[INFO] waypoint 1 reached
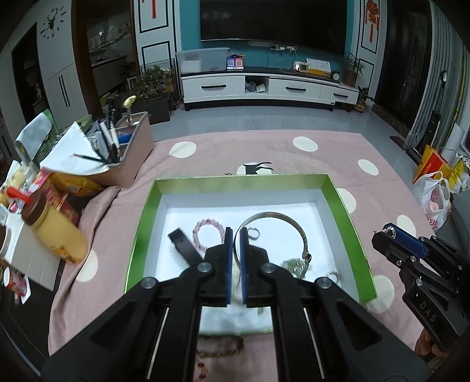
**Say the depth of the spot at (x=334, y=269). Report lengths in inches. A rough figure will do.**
9 inches

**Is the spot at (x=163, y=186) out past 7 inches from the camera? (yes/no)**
yes

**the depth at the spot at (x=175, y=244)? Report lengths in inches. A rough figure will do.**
8 inches

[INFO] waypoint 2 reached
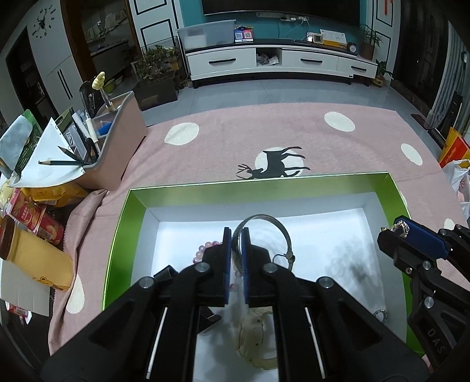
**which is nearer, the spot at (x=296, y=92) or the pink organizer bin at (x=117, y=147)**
the pink organizer bin at (x=117, y=147)

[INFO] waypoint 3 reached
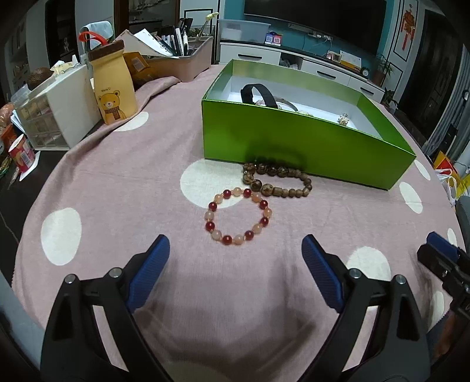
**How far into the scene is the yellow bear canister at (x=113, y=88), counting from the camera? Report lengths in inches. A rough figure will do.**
8 inches

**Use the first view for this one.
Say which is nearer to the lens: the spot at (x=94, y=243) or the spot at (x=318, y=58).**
the spot at (x=94, y=243)

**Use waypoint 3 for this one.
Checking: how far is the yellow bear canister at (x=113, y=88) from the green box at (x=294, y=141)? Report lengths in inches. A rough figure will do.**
11 inches

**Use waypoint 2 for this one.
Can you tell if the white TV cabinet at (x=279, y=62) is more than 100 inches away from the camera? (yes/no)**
no

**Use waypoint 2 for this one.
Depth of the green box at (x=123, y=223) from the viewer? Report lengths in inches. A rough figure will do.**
6 inches

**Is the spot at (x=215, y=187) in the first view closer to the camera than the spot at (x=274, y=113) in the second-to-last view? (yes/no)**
yes

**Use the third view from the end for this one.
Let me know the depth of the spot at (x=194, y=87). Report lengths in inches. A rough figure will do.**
59 inches

